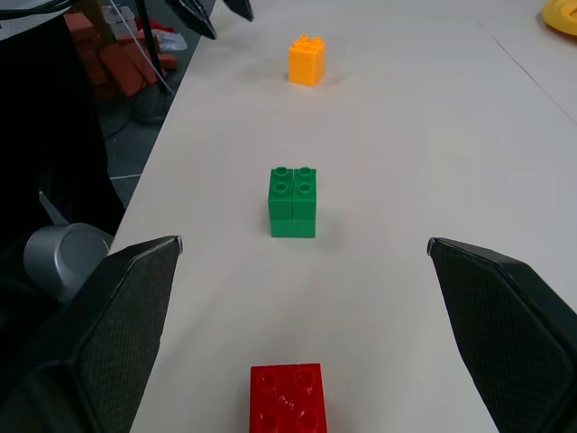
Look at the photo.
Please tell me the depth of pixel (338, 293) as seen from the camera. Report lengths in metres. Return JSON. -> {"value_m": 0.216}
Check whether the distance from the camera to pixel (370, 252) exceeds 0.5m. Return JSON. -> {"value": false}
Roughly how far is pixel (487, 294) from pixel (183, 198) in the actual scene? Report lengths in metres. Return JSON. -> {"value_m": 0.239}
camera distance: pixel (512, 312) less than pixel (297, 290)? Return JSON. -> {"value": true}
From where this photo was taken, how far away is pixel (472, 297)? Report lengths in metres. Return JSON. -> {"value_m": 0.079}
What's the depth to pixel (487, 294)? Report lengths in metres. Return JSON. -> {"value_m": 0.074}
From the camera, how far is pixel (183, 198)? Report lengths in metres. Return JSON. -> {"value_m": 0.278}
